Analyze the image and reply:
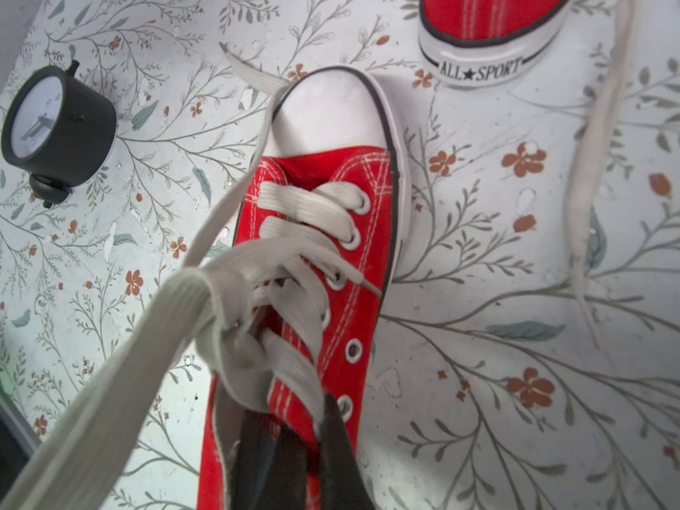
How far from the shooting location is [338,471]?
0.065 metres

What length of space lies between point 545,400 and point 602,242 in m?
0.067

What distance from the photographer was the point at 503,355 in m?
0.134

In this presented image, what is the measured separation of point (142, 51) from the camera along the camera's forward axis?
0.811 ft

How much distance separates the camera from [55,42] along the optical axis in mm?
298

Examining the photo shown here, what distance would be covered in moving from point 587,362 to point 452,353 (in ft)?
0.161

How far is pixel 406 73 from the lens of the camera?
17.0cm

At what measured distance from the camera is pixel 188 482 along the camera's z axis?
0.162 meters

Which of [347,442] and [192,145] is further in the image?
[192,145]

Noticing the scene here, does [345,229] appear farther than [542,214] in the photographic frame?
No

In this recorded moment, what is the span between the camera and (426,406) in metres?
0.138

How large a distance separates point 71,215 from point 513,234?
0.339 meters

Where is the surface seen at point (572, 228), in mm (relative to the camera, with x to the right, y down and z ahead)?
(100, -11, 135)

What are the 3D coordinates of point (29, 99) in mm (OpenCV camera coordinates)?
(-273, -127, 221)

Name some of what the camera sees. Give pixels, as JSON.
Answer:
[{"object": "loose lace", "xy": [155, 318]}]

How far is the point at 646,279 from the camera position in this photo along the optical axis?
12.6 cm

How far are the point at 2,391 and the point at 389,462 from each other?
1.062 ft

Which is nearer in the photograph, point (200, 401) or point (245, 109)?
point (200, 401)
